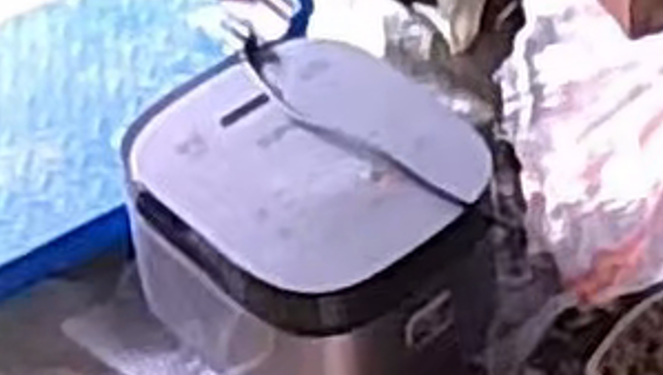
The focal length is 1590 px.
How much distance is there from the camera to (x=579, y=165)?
134.9 cm

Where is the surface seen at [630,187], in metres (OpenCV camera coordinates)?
(0.240, 0.000, 1.265)

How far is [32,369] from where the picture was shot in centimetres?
149.7

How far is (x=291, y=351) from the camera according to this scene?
1.32m

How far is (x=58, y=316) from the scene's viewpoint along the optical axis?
1.53m

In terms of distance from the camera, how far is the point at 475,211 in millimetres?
1290

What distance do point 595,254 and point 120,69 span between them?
58.5 cm

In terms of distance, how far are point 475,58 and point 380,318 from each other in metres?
0.29

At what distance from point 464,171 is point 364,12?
273 mm

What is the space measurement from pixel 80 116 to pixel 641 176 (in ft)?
2.02

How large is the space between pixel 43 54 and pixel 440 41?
17.95 inches

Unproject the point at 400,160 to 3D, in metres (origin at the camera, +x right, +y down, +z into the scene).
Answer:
(0.057, -0.022, 1.319)

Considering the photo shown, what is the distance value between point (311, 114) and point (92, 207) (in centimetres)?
27.3

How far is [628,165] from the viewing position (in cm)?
126.9

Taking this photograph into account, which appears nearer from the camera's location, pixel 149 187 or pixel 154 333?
pixel 149 187

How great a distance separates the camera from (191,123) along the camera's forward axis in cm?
136.6

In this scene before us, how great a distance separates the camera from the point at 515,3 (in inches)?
56.07

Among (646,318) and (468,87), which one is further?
(468,87)

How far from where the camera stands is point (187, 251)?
1336mm

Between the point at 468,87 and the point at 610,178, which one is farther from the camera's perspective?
the point at 468,87

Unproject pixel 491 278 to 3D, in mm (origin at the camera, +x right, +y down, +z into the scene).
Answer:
(144, 82, 1429)
